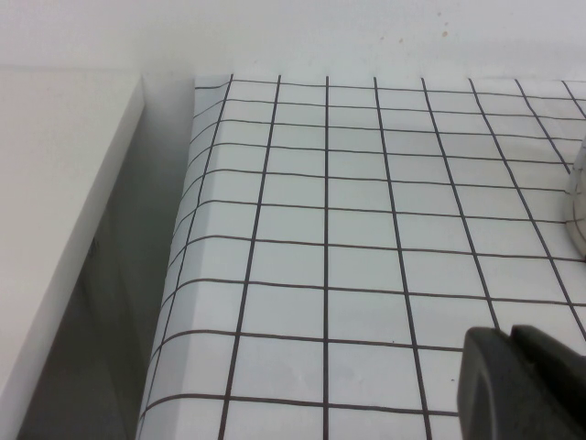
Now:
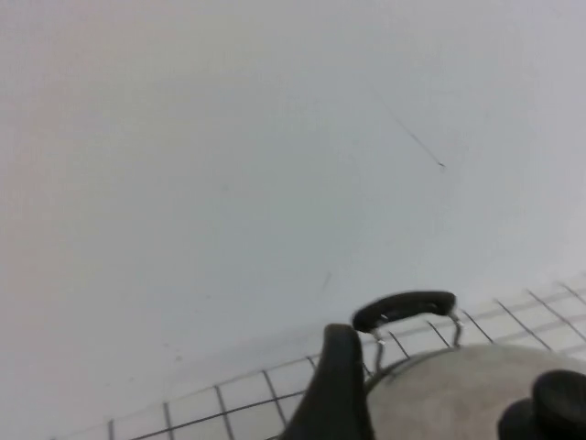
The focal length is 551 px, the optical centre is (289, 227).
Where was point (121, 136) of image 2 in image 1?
out of view
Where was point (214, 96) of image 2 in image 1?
out of view
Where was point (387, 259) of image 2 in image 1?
out of view
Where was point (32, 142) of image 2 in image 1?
out of view
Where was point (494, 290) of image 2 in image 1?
out of view
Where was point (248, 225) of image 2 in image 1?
out of view
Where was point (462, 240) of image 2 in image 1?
out of view
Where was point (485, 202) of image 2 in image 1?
out of view
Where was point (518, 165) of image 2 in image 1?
out of view
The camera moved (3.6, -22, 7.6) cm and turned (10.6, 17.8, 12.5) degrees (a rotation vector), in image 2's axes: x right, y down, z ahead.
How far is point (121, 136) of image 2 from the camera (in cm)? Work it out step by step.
Match in image 1: out of view, so can't triangulate
Depth ≈ 42.3 cm
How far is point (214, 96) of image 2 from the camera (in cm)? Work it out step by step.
Match in image 1: out of view, so can't triangulate
Depth ≈ 42.9 cm
